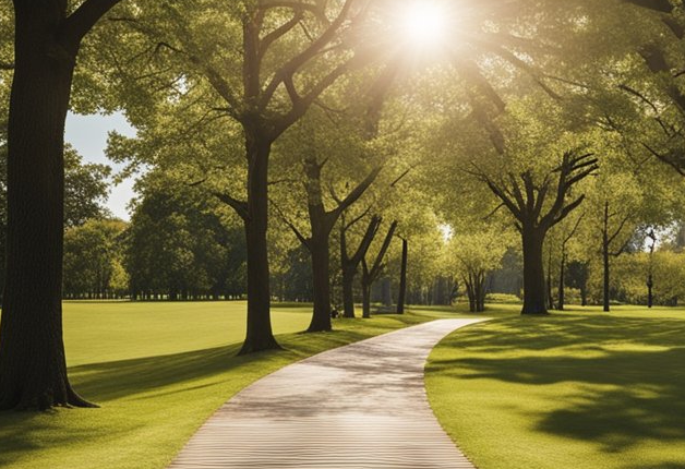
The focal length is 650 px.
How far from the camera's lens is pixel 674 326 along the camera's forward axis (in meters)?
28.7

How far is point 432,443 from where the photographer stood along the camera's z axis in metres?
8.84

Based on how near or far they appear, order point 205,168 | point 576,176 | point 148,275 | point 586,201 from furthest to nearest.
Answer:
point 148,275 → point 586,201 → point 576,176 → point 205,168

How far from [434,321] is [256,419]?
3529 centimetres

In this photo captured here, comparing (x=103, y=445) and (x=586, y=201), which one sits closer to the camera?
(x=103, y=445)

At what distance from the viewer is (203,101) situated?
24407mm

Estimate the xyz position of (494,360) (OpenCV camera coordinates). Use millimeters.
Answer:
(4507, 3733, 18732)

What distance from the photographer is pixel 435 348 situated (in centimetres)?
2316

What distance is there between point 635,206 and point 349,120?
3031 cm

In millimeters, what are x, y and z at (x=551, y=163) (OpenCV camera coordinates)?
(11989, -4118, 36267)

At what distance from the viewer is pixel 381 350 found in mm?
22330

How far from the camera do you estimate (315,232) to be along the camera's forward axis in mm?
31213

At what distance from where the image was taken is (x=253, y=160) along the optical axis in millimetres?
22153

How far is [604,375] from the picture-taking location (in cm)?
1489

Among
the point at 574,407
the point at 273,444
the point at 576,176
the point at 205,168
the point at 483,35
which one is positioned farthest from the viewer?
the point at 576,176

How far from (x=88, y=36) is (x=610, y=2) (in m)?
13.1

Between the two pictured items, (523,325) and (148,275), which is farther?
(148,275)

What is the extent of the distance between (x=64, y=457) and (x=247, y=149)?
15357 mm

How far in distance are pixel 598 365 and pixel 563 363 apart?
110cm

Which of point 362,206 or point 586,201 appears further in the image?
point 586,201

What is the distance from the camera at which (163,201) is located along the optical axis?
84.0 m

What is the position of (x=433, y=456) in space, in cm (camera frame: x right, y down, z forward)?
(117, 283, 813)

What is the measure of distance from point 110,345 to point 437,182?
57.8 feet
